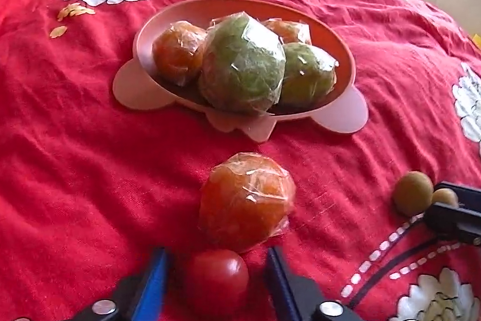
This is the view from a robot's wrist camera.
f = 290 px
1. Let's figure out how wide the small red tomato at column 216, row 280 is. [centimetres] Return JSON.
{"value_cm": 2.7}
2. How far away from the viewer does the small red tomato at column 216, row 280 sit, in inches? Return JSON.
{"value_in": 4.1}
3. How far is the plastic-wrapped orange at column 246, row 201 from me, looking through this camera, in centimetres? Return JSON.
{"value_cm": 10.6}
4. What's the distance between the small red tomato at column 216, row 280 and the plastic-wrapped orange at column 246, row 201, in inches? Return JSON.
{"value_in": 1.3}
